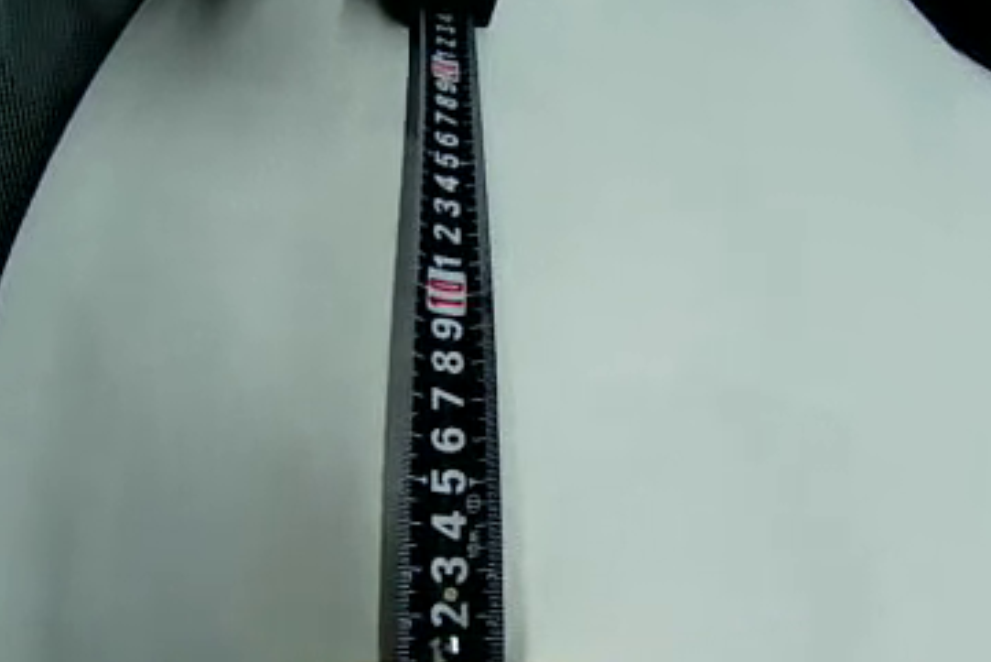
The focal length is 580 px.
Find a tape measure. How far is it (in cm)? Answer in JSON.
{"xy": [443, 534], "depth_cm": 12.8}
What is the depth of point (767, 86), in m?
0.202
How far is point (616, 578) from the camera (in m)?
0.133
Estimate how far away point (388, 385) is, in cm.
15.1
